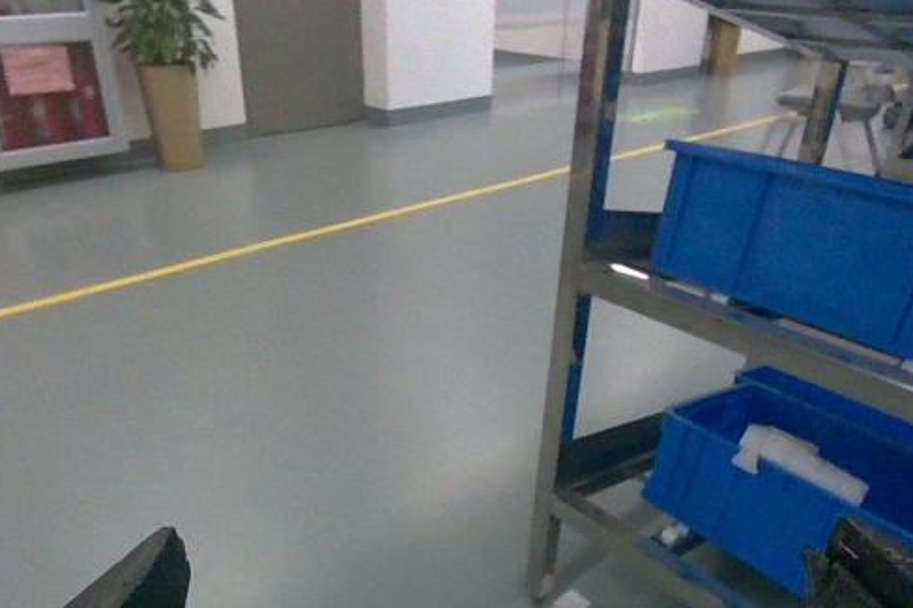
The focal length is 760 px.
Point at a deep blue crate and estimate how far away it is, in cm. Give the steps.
Pixel: (898, 266)
Edge pixels: (831, 330), (862, 176)
Apparent size = √((862 - 831)² + (330 - 176)²) = 157 px
Actual size ≈ 17.4 cm
Distance from the camera = focal length × actual size / apparent size = 760 × 17.4 / 157 = 84.2 cm
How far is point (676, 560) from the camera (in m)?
1.158
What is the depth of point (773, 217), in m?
0.907
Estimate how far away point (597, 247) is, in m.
1.070
